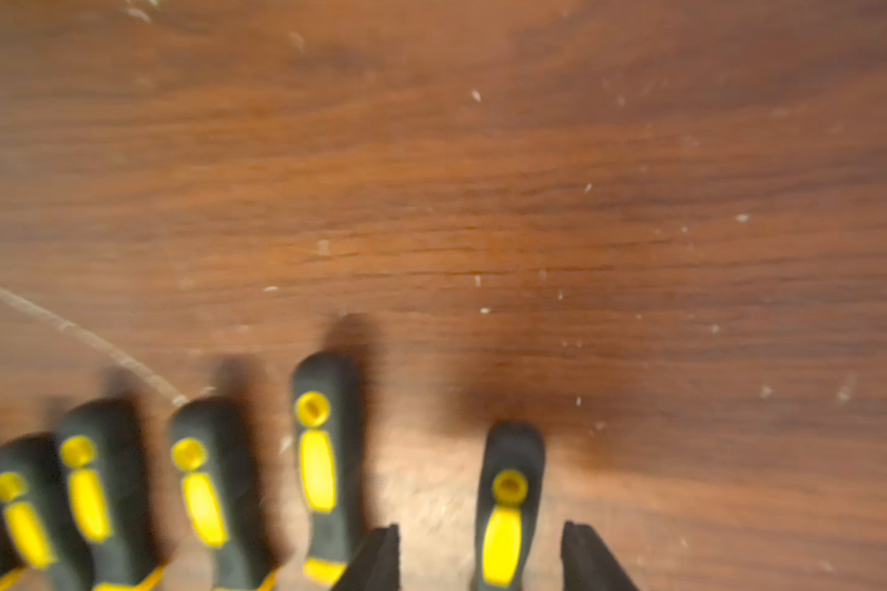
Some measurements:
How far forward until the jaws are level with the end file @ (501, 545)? 0.7 centimetres
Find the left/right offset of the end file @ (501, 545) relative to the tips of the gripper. right by 0.5 centimetres
